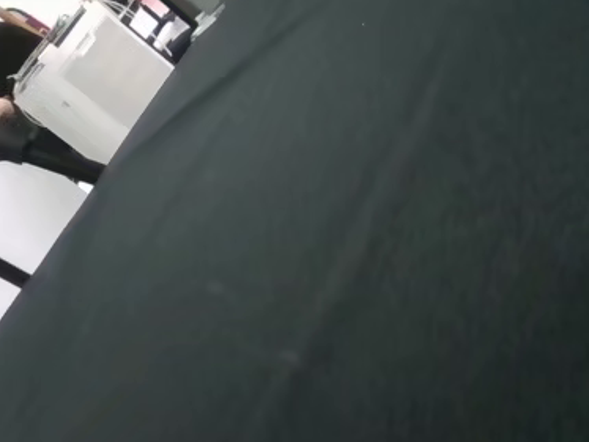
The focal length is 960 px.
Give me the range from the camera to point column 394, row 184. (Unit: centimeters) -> 29.5 cm
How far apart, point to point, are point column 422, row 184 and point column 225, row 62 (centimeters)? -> 40.4 cm
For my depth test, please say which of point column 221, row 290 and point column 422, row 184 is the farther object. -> point column 221, row 290
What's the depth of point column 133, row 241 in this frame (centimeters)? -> 53.1 cm
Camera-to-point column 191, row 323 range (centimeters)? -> 36.0 cm
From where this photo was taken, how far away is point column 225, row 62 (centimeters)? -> 66.1 cm
